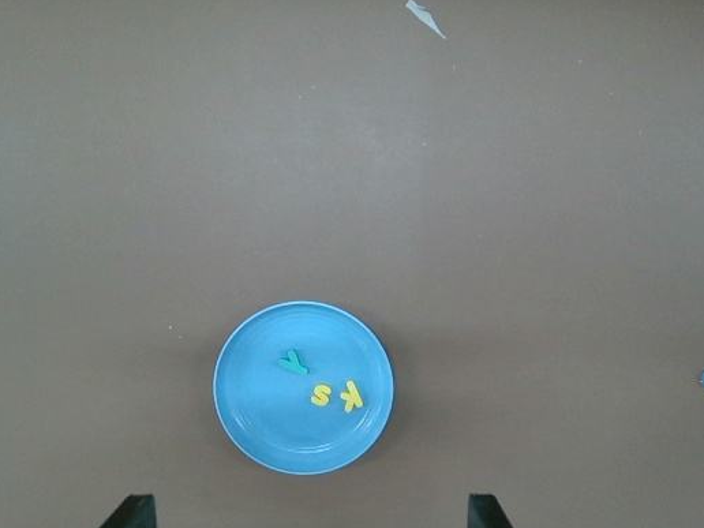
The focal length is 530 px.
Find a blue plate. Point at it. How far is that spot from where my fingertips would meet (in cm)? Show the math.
Where the fingertips would meet: at (313, 506), depth ≈ 16.4 cm
Blue plate: at (304, 381), depth ≈ 60.1 cm
Ahead = object depth - fingertip depth = 60.1 - 16.4 = 43.7 cm
Right of the fingertips ≈ -3.7 cm
Down from the fingertips ≈ 2.3 cm
Distance = √(ahead² + right² + down²) = √(43.7² + (-3.7)² + 2.3²) = 43.9 cm
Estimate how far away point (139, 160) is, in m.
0.569
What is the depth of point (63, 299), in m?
0.590
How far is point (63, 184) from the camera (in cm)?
57.2
